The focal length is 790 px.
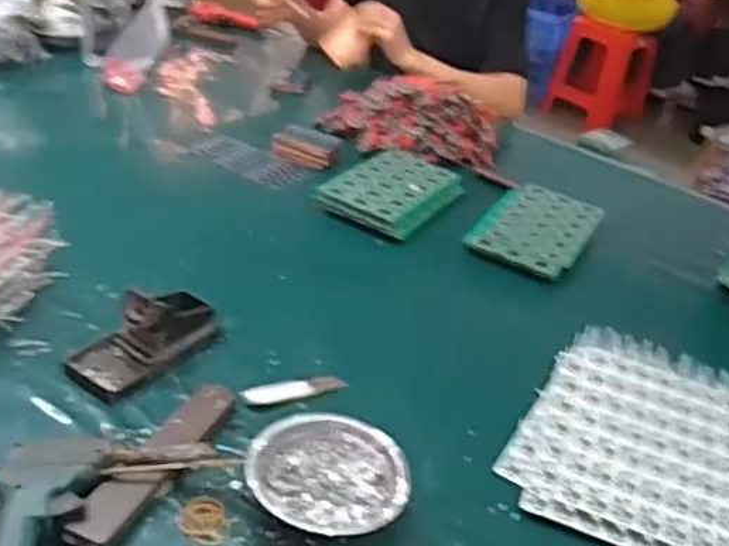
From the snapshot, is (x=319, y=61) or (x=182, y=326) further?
(x=319, y=61)

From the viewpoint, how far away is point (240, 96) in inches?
62.92

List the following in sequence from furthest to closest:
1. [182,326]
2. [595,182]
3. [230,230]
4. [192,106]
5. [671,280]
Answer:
1. [192,106]
2. [595,182]
3. [671,280]
4. [230,230]
5. [182,326]

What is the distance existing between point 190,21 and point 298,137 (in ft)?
1.732

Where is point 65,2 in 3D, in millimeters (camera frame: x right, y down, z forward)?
(-542, -492, 1441)

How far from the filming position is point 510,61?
1.547m

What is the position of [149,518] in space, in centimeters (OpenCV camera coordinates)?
(-16.9, 19.3, 61.8)

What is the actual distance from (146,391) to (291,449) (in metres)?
0.156

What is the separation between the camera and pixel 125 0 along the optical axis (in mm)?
1376

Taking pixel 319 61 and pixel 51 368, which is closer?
pixel 51 368

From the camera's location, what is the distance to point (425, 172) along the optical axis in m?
1.174

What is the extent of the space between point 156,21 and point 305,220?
51.9cm

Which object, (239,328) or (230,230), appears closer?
(239,328)

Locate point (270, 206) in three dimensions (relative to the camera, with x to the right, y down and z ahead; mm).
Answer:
(-126, -89, 1067)

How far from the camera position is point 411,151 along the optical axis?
4.147 ft

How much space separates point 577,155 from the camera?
134.4 cm

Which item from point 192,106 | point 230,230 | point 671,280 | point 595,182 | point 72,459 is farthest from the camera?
point 192,106

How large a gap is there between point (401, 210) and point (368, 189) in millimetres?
61

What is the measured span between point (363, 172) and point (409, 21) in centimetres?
54.9

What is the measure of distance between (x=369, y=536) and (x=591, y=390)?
0.955ft

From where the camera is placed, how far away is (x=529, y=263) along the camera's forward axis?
1025 mm

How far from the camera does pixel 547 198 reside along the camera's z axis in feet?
3.822

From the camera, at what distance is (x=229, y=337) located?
826 millimetres
